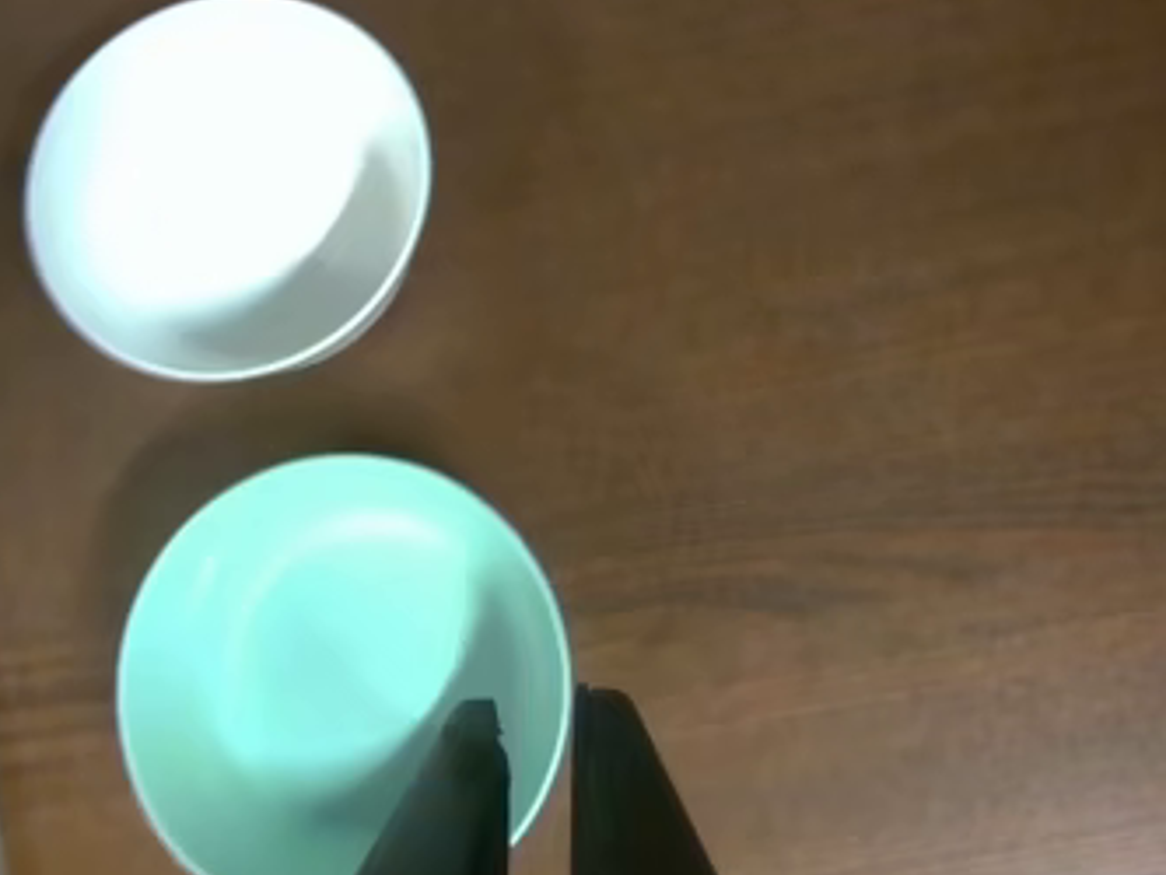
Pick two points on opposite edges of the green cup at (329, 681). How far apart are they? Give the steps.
True span ≈ 12.1 cm
Edge pixels: (129, 768), (547, 588)
Span in pixels = √((547 - 129)² + (768 - 588)²) = 455 px
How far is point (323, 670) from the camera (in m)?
0.342
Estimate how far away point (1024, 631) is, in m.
0.331
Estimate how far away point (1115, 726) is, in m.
0.323
